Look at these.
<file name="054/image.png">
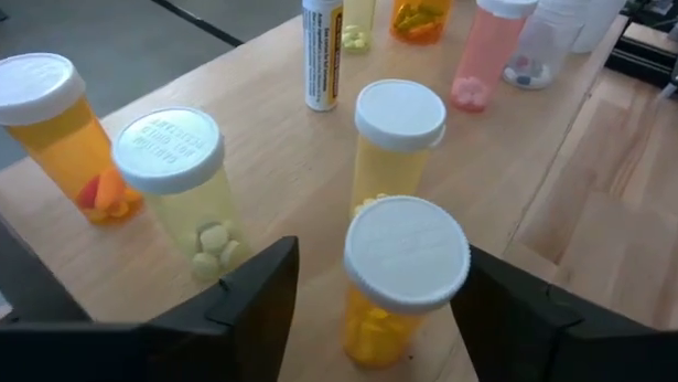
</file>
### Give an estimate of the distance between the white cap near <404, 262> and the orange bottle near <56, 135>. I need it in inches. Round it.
About 5 inches.

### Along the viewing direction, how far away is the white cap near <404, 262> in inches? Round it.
About 3 inches.

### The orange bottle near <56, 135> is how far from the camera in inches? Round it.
About 4 inches.

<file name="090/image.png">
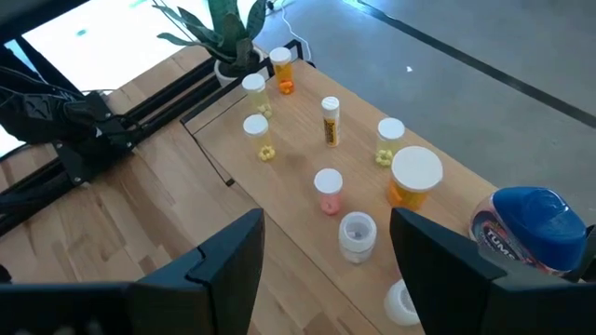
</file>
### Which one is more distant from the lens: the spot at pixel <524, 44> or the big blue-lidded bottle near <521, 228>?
The spot at pixel <524, 44>.

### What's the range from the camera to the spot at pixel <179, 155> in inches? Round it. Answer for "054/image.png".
About 4 inches.

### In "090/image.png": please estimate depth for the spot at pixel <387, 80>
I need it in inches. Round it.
About 69 inches.

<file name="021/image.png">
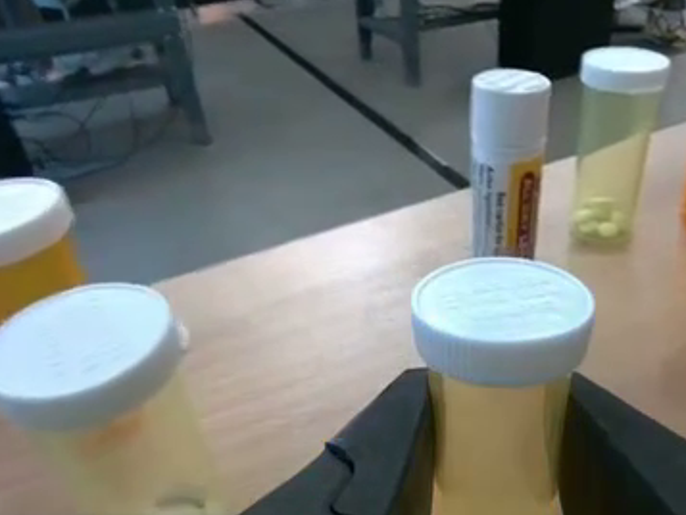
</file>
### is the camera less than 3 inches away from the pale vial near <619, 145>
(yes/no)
No.

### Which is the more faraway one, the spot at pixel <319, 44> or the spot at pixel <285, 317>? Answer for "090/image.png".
The spot at pixel <319, 44>.

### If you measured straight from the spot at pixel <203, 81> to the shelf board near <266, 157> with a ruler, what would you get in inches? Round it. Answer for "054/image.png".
About 3 inches.

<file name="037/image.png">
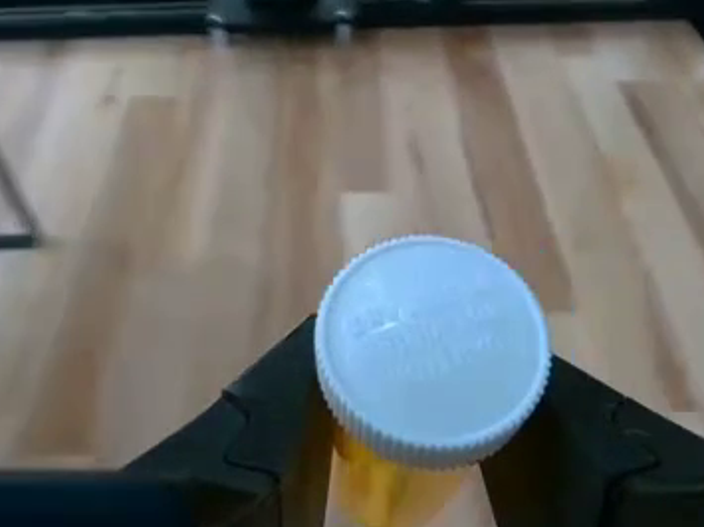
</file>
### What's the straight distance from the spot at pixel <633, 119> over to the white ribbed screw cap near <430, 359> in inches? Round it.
About 18 inches.

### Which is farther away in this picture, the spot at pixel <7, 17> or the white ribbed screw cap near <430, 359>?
The spot at pixel <7, 17>.

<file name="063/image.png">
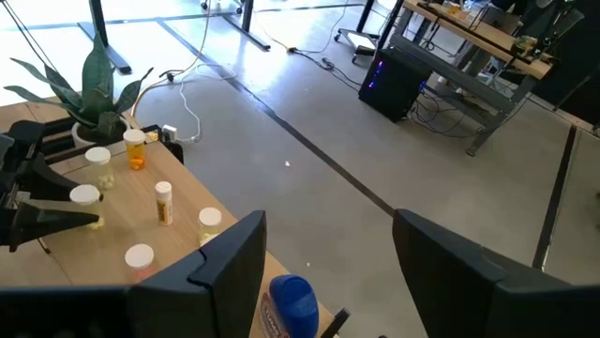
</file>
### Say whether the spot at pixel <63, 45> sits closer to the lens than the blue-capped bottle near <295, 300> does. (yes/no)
No.

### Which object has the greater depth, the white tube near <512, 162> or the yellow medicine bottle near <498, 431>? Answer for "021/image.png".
The white tube.

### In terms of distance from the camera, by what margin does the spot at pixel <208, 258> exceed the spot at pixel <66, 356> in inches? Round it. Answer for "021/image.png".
About 79 inches.

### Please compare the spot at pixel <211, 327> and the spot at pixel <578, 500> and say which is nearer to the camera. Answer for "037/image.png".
The spot at pixel <578, 500>.

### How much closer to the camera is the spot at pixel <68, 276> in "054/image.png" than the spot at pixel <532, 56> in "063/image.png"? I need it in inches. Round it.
93 inches.

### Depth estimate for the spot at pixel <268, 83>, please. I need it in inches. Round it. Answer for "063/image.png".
About 106 inches.

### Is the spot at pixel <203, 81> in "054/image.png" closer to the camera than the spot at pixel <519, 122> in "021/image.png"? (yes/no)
No.

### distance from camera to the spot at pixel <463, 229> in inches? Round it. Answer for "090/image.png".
About 12 inches.

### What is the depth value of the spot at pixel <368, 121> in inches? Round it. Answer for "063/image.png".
About 106 inches.

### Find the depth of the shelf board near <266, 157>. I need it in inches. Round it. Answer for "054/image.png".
About 7 inches.

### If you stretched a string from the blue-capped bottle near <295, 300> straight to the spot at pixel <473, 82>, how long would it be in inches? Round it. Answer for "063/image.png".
About 121 inches.

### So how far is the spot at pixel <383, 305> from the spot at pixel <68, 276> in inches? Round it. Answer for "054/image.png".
About 5 inches.

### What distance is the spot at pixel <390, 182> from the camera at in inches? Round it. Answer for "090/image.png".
About 12 inches.

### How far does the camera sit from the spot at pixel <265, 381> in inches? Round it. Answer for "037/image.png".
About 3 inches.

